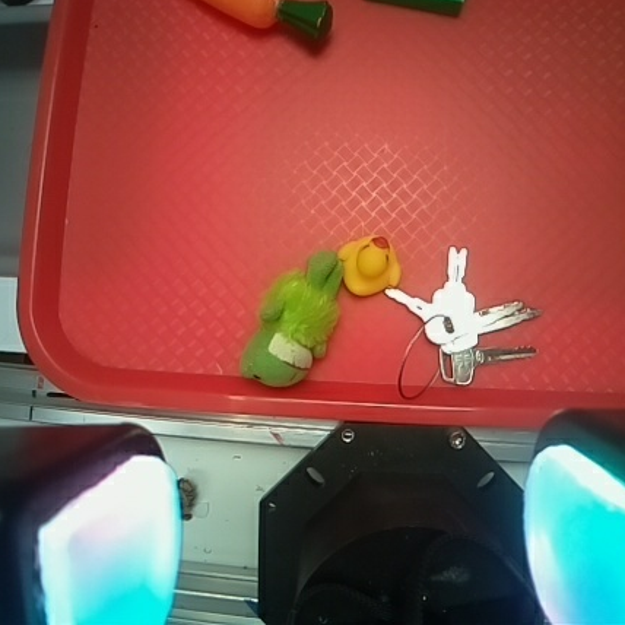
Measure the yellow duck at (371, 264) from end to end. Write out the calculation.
Real span ≈ 3.0 cm
Edges: (343, 274), (396, 256)
Span in the image = √((396 − 343)² + (274 − 256)²) = 56 px
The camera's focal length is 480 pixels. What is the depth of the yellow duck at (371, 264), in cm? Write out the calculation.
Depth = focal length × real span / span in the image = 480 × 3.0 / 56 = 25.7 cm
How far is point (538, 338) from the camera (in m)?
0.272
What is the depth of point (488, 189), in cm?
27.8
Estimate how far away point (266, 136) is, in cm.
28.5
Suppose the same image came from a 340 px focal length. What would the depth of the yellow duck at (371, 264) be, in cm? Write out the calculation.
Depth = focal length × real span / span in the image = 340 × 3.0 / 56 = 18.2 cm
